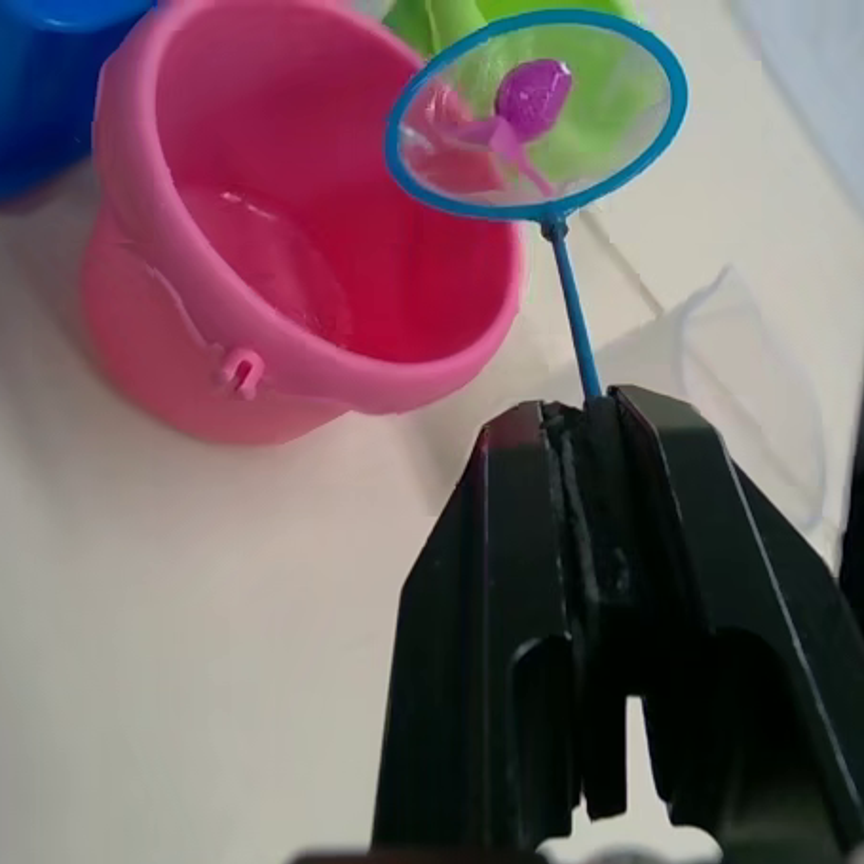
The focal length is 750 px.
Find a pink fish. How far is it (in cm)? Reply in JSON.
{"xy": [528, 97], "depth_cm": 18.4}
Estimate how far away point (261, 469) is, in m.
0.26
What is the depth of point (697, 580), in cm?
6.1
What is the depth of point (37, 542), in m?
0.20
